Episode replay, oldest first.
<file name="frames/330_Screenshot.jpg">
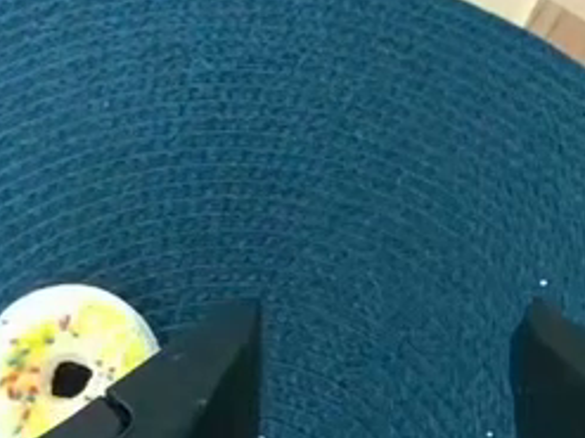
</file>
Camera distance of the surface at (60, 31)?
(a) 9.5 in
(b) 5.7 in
a
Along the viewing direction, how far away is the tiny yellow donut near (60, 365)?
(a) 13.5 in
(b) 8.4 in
b
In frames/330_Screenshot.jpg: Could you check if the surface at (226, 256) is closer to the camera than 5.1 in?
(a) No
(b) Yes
a
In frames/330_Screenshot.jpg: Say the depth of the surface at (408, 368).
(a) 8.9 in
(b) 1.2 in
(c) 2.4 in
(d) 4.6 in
a
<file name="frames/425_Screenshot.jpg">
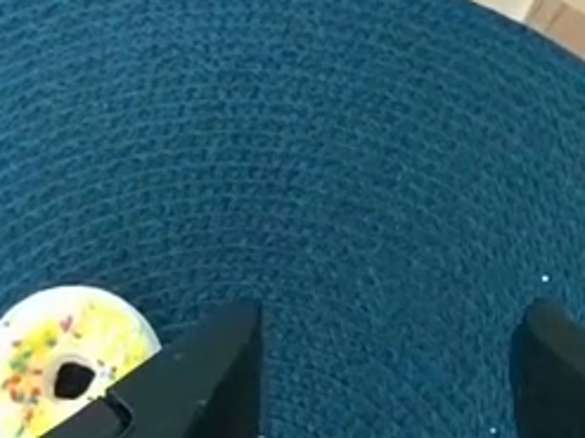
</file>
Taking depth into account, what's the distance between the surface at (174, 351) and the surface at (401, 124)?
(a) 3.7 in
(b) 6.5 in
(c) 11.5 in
b
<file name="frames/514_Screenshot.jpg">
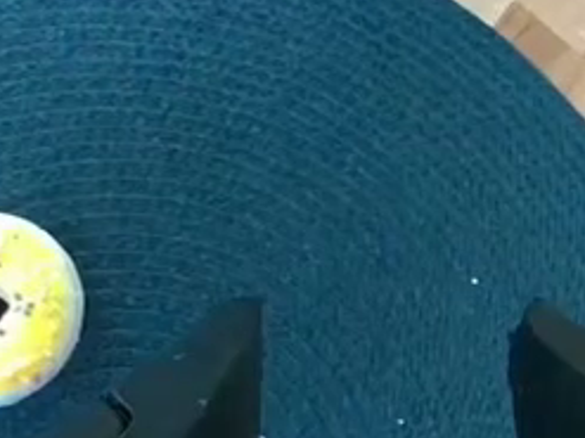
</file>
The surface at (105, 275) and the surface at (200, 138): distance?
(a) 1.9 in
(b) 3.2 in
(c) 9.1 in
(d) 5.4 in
a
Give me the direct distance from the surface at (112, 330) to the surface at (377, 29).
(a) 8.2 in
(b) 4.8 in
b
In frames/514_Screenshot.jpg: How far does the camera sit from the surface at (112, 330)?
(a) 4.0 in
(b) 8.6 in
b
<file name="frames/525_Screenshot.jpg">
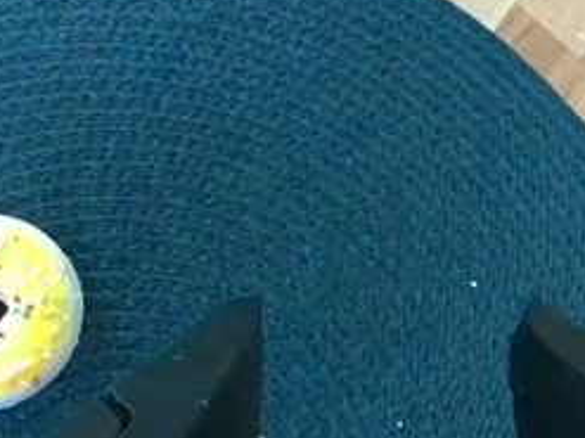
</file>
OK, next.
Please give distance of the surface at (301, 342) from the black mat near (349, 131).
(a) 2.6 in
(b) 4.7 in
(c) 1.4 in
a
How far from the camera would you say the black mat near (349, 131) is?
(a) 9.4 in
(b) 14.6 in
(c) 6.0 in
a
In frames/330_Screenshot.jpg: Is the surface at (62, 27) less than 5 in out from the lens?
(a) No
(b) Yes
a
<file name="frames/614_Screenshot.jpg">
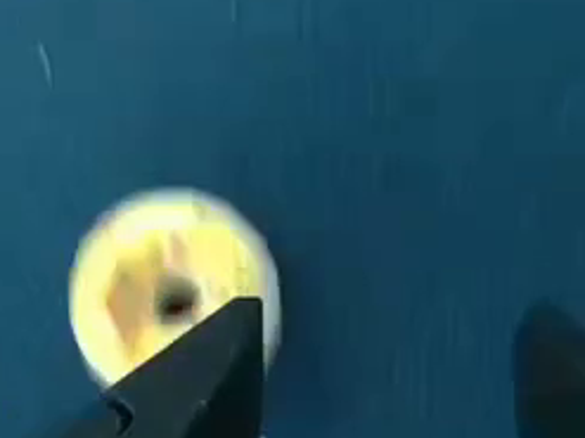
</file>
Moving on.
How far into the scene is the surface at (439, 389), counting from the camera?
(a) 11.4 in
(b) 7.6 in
b
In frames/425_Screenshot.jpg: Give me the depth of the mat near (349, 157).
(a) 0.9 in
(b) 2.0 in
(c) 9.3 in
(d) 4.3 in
c
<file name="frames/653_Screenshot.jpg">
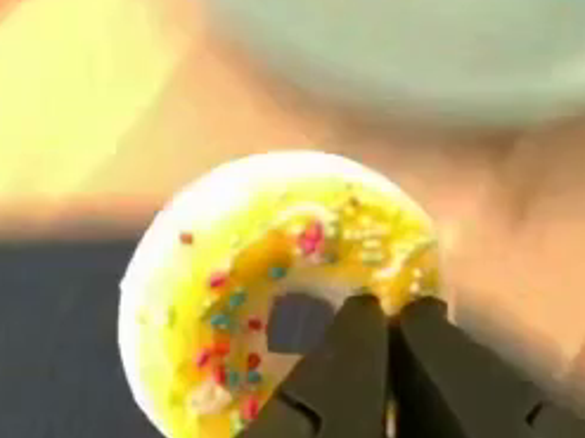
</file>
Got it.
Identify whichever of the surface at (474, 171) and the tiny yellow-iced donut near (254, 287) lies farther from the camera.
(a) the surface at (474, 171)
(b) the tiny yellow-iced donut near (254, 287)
a
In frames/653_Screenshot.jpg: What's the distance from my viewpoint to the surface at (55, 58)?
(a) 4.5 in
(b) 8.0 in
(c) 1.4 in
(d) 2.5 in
b
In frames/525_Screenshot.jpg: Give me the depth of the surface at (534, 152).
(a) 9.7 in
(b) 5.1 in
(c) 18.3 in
a
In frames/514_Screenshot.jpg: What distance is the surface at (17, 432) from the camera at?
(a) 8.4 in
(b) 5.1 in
a
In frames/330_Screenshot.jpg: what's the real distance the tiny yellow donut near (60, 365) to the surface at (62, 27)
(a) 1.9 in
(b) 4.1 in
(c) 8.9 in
b
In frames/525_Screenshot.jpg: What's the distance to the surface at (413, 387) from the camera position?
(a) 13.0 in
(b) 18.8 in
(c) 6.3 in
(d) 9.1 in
d
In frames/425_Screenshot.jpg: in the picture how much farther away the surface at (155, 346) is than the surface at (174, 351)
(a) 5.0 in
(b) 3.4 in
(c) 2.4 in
a
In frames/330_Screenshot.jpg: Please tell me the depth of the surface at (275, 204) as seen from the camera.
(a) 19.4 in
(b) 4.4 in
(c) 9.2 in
c
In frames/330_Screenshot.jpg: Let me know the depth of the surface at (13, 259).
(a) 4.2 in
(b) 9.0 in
b
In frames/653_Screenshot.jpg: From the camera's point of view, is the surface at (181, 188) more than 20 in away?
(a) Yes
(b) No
b
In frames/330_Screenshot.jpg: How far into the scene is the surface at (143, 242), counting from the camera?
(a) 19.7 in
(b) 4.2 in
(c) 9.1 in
c
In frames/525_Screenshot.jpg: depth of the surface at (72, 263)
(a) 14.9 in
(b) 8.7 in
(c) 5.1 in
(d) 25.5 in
b
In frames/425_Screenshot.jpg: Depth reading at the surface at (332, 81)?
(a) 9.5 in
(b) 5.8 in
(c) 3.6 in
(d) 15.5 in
a
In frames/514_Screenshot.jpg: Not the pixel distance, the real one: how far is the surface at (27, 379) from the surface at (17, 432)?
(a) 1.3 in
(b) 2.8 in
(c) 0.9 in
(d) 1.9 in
c
